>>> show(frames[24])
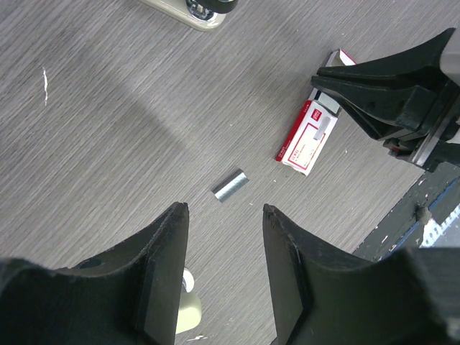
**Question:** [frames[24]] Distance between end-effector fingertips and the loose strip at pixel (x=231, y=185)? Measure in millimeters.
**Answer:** approx 125mm

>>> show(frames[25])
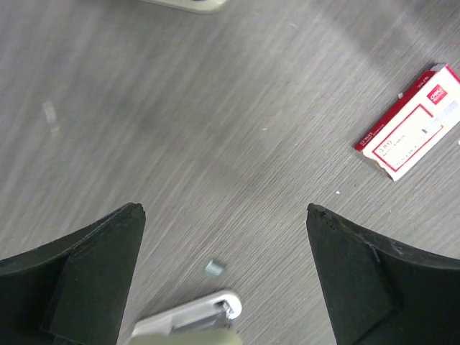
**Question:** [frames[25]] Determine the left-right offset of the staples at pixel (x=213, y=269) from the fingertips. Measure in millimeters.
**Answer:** About 11mm left.

